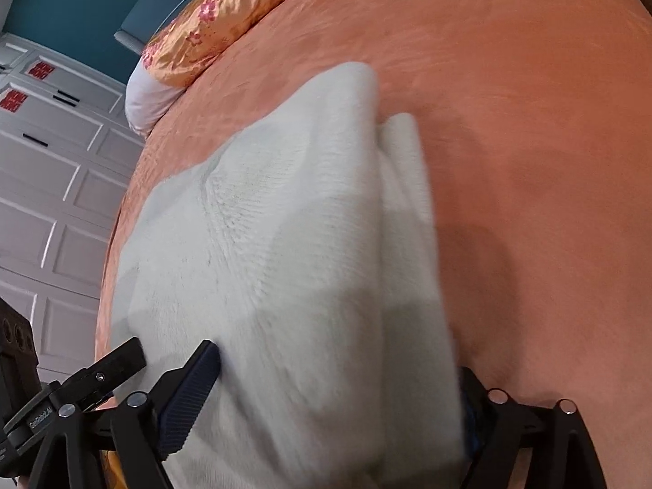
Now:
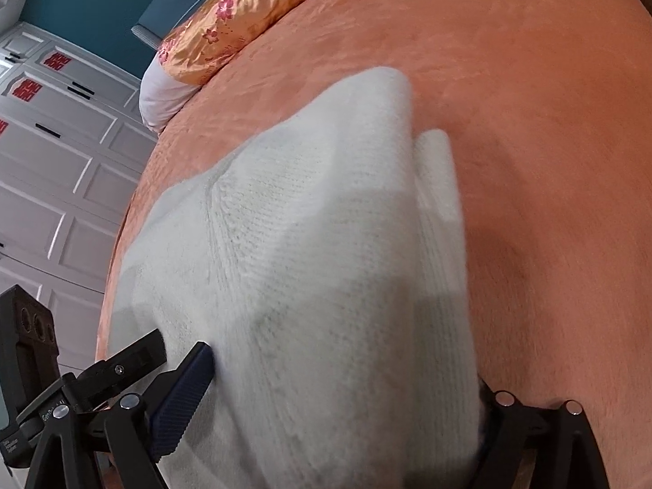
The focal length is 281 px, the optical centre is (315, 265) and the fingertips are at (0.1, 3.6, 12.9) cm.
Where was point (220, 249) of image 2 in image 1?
[218, 235]
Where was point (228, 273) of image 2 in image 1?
[227, 255]
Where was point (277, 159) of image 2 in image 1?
[261, 152]
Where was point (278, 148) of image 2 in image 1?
[262, 142]
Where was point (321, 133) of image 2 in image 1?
[299, 126]
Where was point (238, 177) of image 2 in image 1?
[227, 171]
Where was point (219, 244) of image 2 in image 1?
[217, 231]
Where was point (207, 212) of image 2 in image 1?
[204, 205]
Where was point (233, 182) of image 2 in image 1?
[223, 176]
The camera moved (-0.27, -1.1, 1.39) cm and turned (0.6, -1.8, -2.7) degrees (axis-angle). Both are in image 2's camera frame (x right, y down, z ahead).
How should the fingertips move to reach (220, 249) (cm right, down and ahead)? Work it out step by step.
In image 1: (218, 235)
Lens distortion: too large to triangulate
Depth by eye ≈ 11.9 cm
Right of the camera ≈ -4.2 cm
Down from the camera ≈ -0.7 cm
From the fingertips = (right, down, depth) − fingertips = (-4.2, -0.7, 11.9) − (0.1, 3.6, 12.9) = (-4.3, -4.3, -1.0) cm
Between the fingers? no
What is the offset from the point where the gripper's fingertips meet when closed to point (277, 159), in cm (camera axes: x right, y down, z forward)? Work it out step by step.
In image 1: (261, 152)
Lens distortion: small
Corrected for the turn = (261, 152) rotated by (-0.6, 1.8, 2.7) degrees = (276, 154)
Disparity in y = 154 − 159 = -5 px, too small to triangulate
Depth by eye ≈ 12.3 cm
Right of the camera ≈ -1.8 cm
Down from the camera ≈ -4.9 cm
From the fingertips = (right, down, depth) − fingertips = (-1.8, -4.9, 12.3) − (0.1, 3.6, 12.9) = (-1.9, -8.5, -0.6) cm
Between the fingers? no
